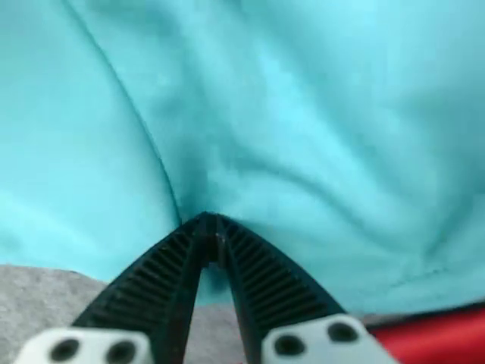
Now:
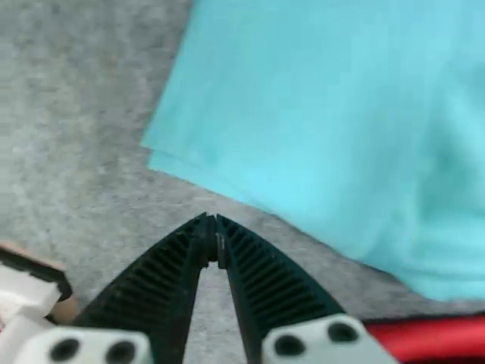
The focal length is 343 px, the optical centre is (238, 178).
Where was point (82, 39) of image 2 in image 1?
out of view
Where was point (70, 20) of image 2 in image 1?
out of view
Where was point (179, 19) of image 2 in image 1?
out of view
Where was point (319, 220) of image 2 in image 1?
hidden
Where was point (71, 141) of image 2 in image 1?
out of view
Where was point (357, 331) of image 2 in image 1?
on the gripper
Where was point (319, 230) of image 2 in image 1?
hidden
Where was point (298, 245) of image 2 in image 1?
hidden
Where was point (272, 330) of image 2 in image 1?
on the gripper
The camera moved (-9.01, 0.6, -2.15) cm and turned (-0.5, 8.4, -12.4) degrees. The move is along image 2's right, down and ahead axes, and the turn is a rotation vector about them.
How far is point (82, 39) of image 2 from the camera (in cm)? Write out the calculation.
In image 1: out of view, so can't triangulate
Depth ~ 12.6 cm
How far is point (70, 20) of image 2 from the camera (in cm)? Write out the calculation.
In image 1: out of view, so can't triangulate
Depth ~ 12.3 cm
